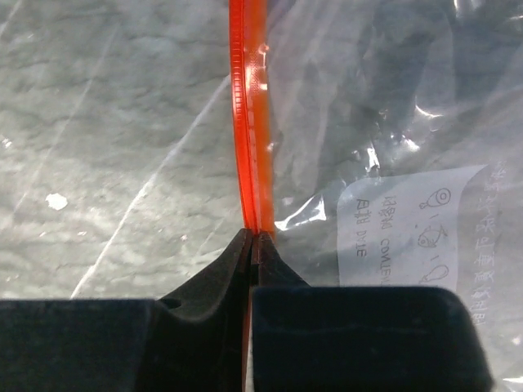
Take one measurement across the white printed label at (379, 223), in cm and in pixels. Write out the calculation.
True size ≈ 5.2 cm
Edges: (338, 222), (456, 227)
Apparent size = √((456 - 338)² + (227 - 222)²) = 118 px
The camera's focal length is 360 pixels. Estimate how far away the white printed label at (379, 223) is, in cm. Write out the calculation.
Distance from the camera = focal length · true size / apparent size = 360 · 5.2 / 118 = 15.9 cm
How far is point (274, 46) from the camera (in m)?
0.130
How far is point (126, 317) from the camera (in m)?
0.033
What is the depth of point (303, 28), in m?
0.128
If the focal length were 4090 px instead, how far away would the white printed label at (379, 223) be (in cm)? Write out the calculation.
Distance from the camera = focal length · true size / apparent size = 4090 · 5.2 / 118 = 180.2 cm
